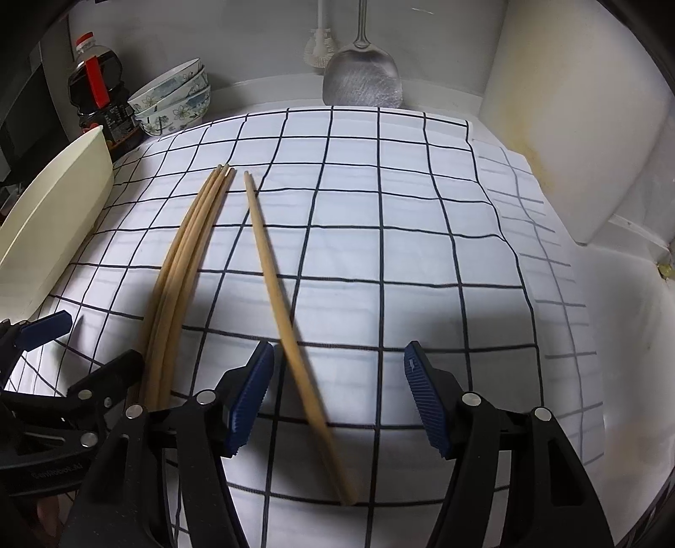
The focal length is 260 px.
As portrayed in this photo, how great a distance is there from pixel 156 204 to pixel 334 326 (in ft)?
0.657

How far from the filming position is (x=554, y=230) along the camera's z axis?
17.5 cm

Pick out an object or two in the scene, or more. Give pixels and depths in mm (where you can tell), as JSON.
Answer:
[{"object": "metal spatula", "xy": [363, 80], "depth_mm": 218}, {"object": "pale board", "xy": [582, 127]}, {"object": "single chopstick", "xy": [274, 291], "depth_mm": 140}, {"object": "brush", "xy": [319, 47]}]

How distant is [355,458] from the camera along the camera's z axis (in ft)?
0.320

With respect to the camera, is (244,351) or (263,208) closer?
(244,351)

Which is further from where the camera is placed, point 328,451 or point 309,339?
point 309,339

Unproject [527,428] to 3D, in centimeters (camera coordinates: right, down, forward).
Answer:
(5.9, 4.4, 5.6)

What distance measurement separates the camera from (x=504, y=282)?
0.451ft

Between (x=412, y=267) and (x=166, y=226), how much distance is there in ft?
0.613

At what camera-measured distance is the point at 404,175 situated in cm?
19.7

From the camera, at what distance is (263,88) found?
0.292m

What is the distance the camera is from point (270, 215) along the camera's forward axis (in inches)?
6.80

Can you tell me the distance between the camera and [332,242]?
0.159m

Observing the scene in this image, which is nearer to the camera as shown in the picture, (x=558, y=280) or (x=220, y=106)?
(x=558, y=280)

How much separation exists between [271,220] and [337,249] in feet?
0.173

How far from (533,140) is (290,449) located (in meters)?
0.353

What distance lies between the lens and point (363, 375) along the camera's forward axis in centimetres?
11.9

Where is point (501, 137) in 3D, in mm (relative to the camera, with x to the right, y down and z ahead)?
(220, -203, 256)
